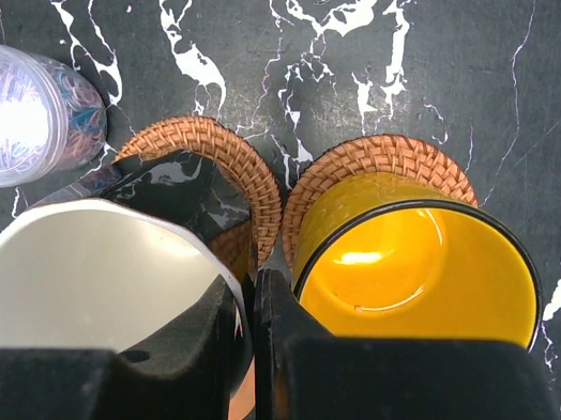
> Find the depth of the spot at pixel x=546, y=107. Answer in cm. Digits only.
21.9
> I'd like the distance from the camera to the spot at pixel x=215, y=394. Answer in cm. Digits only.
7.2
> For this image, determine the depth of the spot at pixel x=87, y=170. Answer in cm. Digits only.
23.1
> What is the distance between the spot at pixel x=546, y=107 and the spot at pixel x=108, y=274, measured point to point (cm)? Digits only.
22.4
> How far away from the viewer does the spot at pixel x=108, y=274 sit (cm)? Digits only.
15.4
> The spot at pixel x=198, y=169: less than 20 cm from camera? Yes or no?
Yes.
